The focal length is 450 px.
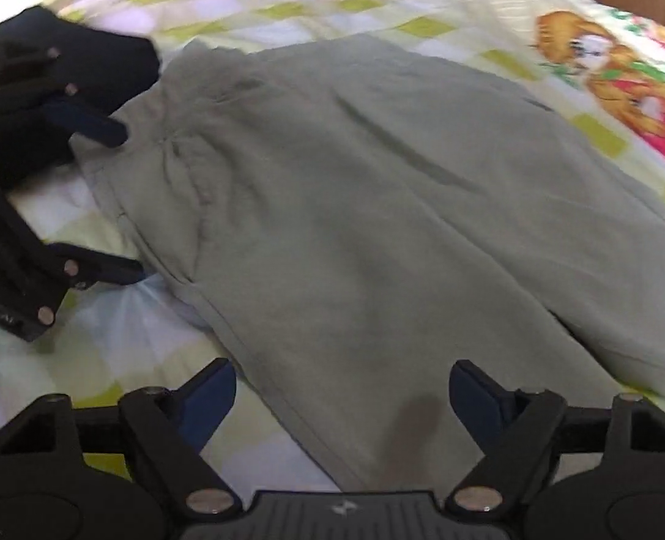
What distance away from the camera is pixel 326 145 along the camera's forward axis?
0.24m

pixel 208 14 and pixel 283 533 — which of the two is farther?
pixel 208 14

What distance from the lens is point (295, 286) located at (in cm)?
20.1

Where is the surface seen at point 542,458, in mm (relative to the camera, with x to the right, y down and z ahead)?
(36, 32, 67)

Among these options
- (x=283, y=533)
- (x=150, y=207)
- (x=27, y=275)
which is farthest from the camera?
(x=150, y=207)

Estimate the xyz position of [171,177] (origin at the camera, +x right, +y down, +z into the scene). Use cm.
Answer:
(-9.0, -5.1, 23.9)

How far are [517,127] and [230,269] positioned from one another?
8.86 inches

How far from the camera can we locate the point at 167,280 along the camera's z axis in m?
0.20

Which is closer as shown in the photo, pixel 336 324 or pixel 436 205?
pixel 336 324

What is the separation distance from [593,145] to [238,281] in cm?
30.7

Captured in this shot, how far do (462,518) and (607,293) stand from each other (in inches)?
8.11

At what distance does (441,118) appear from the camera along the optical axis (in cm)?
30.3

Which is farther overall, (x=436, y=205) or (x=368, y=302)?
(x=436, y=205)

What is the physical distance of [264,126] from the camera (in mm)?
252

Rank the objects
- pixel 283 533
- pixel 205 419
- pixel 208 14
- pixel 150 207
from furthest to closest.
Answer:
1. pixel 208 14
2. pixel 150 207
3. pixel 205 419
4. pixel 283 533

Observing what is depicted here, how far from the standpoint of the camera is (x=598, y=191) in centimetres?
27.3

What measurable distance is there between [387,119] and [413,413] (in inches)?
8.14

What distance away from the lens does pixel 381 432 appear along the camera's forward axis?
163mm

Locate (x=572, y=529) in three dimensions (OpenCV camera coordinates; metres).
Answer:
(0.031, 0.034, 0.046)

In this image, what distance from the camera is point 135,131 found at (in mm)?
256

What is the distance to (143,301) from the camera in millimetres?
195

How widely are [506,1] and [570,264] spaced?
0.64 m

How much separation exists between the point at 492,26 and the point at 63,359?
654mm
